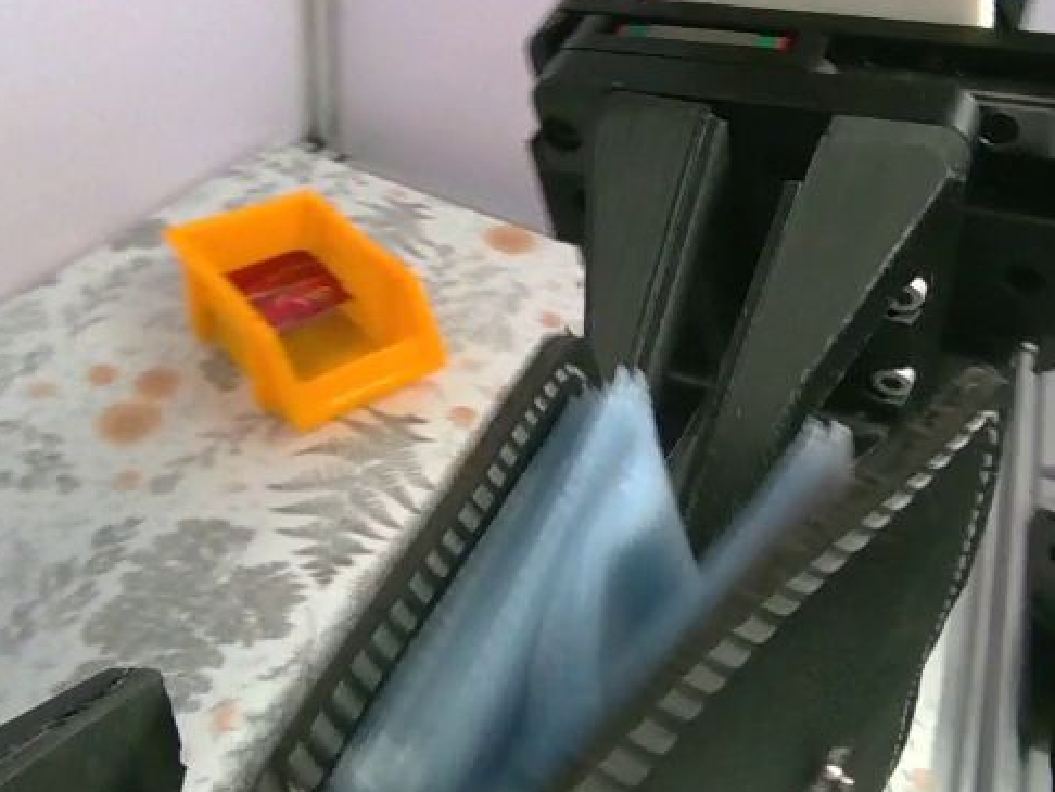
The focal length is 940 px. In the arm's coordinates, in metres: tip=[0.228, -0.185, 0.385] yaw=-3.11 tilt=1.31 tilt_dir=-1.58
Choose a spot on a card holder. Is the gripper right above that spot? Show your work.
Card holder: at (776, 695)
Where the gripper would land: (616, 723)
Offset right in the picture ≈ 0.012 m
Offset up in the picture ≈ -0.005 m, after correcting for the viewing angle (in raw pixels, the point is above the landing spot)
Picture right, in the arm's axes = (cos(yaw), sin(yaw)) = (cos(-3.11), sin(-3.11)) = (-1.000, -0.032)
Picture up, in the arm's axes = (-sin(yaw), cos(yaw)) = (0.032, -1.000)
Move = offset right × picture right + offset up × picture up = 0.012 × (-1.000, -0.032) + (-0.005) × (0.032, -1.000) = (-0.012, 0.005) m
New position = tip + move = (0.228, -0.185) + (-0.012, 0.005) = (0.216, -0.180) m
Length of the move = √((-0.012)² + 0.005²) = 0.013 m
Lined up (within 0.02 m)? 0.013 < 0.02, so yes
